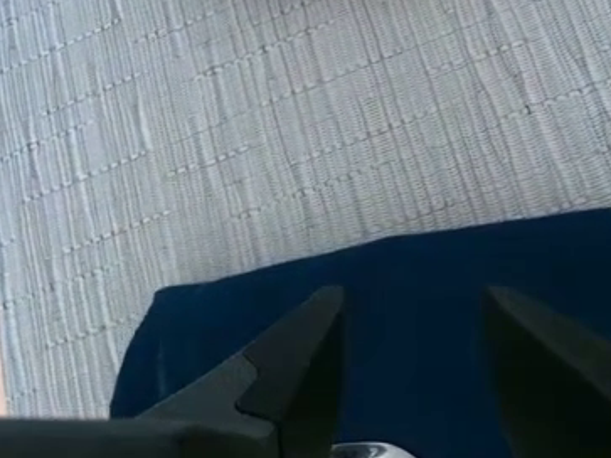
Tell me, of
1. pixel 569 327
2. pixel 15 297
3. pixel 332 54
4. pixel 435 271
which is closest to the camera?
pixel 569 327

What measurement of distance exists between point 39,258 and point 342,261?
11.9 centimetres

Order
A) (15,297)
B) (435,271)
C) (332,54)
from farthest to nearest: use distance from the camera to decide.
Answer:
(15,297) → (332,54) → (435,271)

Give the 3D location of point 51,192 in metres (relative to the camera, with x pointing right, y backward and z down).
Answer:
(-0.095, -0.218, -0.014)

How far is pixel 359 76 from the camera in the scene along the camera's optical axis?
0.187 metres

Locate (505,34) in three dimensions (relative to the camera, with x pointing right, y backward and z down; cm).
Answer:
(6.7, -17.3, -6.5)

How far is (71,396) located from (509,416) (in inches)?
6.39

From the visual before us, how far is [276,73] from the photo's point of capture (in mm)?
197

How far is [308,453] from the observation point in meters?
0.072

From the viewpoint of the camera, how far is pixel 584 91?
163 millimetres

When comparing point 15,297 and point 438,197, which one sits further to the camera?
point 15,297

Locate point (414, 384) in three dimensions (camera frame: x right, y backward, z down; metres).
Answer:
(0.033, -0.159, 0.046)

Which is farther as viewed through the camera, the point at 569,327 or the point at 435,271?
the point at 435,271

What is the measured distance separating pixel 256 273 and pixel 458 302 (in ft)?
0.206

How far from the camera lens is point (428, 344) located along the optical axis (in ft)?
0.523

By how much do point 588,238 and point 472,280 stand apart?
36 mm

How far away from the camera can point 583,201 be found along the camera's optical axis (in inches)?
6.24

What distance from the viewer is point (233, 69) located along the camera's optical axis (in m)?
0.202

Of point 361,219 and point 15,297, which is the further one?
point 15,297

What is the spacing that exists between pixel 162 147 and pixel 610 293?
0.159m

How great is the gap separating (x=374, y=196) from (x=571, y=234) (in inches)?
2.46

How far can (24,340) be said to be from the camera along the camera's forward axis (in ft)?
0.692

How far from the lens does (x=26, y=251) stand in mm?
217
